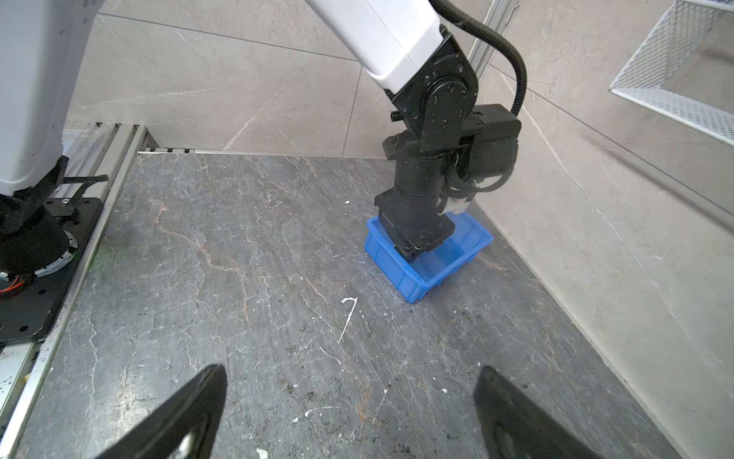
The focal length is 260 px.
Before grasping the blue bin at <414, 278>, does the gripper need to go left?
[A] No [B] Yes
[A] No
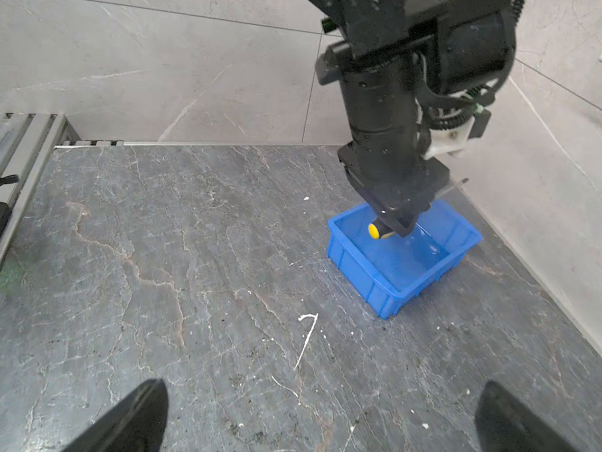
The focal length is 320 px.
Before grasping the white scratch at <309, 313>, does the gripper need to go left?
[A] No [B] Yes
[B] Yes
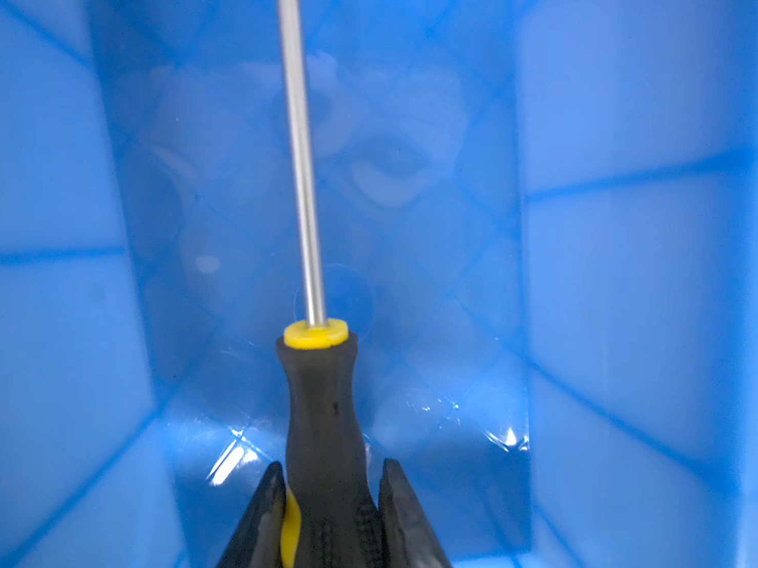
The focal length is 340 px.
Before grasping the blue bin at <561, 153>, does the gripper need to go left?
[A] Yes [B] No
[B] No
